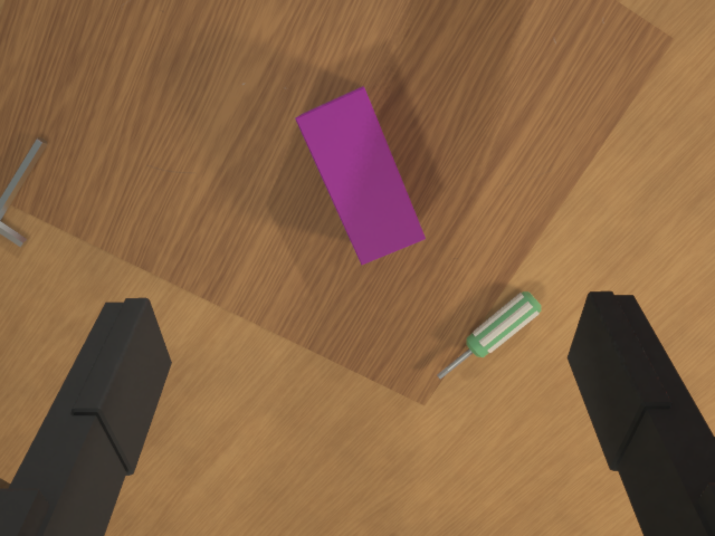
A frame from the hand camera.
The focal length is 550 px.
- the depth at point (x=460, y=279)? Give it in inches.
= 17.0
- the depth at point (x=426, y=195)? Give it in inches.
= 16.1
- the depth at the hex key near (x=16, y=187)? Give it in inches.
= 15.8
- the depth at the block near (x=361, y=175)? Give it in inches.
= 13.9
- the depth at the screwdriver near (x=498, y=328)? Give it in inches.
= 16.6
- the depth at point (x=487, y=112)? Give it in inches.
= 15.3
